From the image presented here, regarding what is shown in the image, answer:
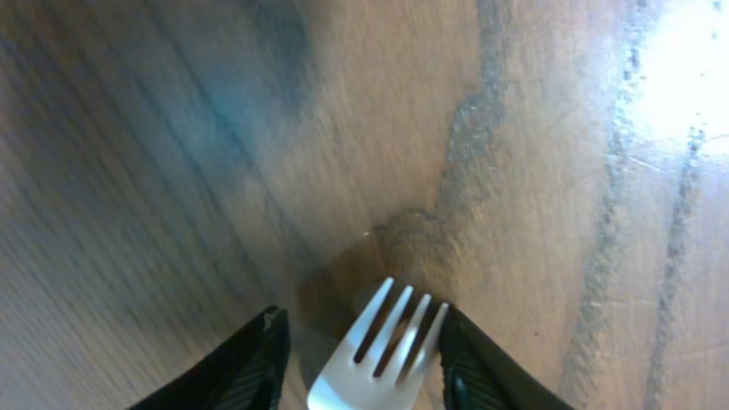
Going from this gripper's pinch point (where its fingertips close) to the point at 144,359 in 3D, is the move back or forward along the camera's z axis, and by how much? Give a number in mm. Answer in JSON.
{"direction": "forward", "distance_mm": 27}

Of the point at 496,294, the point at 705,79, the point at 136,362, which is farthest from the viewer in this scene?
the point at 136,362

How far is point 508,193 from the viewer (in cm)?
8.0

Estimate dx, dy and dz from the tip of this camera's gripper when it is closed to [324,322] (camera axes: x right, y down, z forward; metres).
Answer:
(-0.010, -0.002, 0.007)

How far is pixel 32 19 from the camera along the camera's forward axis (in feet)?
0.279

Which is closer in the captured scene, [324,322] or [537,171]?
[537,171]

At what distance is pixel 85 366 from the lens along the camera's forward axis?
128 mm

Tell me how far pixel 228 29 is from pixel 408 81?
4.0 cm

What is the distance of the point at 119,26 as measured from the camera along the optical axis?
0.082m

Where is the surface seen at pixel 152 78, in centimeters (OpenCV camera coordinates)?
(-4.9, -2.9, 8.5)

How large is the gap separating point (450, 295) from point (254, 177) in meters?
0.056

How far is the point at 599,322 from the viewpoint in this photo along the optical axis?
0.287ft

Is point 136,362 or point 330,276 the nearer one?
point 330,276

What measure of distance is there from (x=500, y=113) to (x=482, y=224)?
0.025m

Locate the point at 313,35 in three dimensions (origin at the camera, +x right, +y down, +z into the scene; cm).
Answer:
(-1.0, -3.4, 7.5)

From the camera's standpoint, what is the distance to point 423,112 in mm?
77

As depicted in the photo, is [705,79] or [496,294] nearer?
[705,79]

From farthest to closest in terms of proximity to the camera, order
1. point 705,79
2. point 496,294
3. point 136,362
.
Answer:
point 136,362 > point 496,294 > point 705,79

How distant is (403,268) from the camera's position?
0.091 metres

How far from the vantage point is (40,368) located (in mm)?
133

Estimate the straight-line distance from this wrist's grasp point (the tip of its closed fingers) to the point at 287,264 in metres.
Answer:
0.027

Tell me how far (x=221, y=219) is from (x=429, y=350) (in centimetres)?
6.2

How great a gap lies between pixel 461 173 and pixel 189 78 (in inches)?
2.55

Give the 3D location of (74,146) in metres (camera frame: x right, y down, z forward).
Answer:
(-0.075, -0.015, 0.096)

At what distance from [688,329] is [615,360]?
17 mm

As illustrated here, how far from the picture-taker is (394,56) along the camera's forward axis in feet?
0.243

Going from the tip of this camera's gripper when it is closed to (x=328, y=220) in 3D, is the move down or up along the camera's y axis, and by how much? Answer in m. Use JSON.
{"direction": "up", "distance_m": 0.031}
